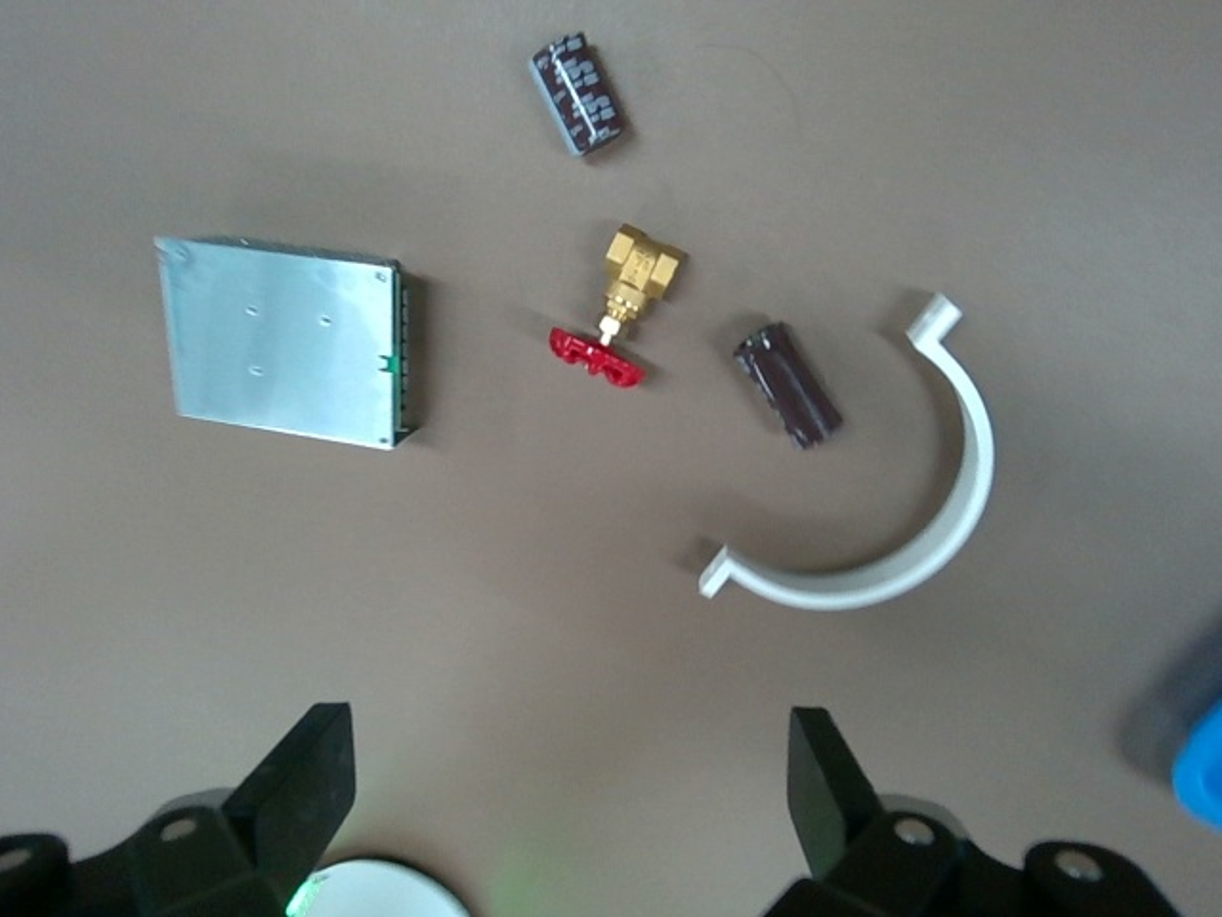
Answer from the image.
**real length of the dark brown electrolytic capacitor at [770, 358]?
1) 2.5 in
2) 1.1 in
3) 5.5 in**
1

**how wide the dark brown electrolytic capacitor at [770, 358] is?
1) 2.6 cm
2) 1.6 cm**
1

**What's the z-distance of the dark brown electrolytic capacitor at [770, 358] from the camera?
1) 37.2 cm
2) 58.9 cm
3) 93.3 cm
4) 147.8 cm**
1

